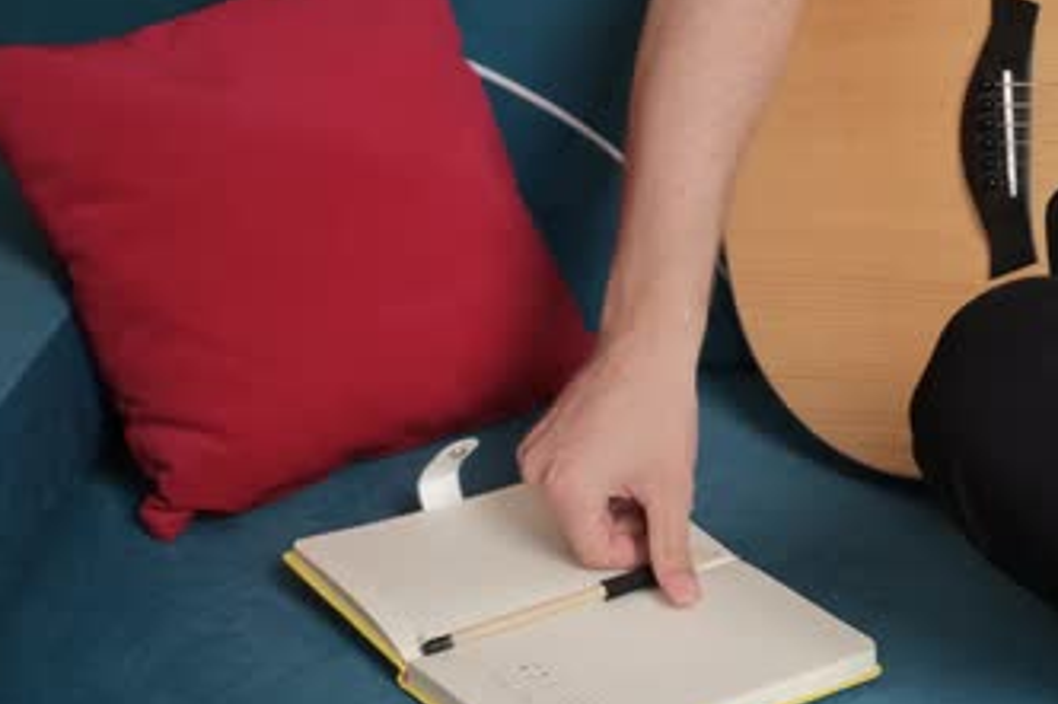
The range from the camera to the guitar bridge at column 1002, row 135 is 182 cm.
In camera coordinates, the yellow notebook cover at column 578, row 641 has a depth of 158 cm.
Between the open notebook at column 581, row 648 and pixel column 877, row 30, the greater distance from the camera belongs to pixel column 877, row 30.
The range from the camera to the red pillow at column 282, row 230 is 177 cm.
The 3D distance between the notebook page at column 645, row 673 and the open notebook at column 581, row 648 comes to 5 cm.
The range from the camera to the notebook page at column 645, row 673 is 154 cm.
